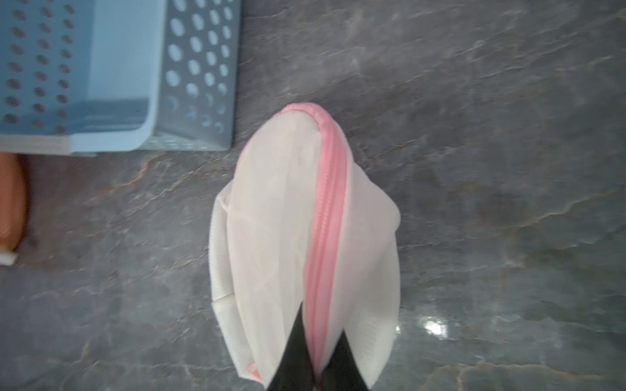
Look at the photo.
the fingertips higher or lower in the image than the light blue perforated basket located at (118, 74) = lower
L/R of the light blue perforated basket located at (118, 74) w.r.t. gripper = left
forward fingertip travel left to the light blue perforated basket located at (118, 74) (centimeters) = 20
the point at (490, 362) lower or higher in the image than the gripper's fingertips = lower
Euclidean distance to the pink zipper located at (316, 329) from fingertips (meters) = 0.03
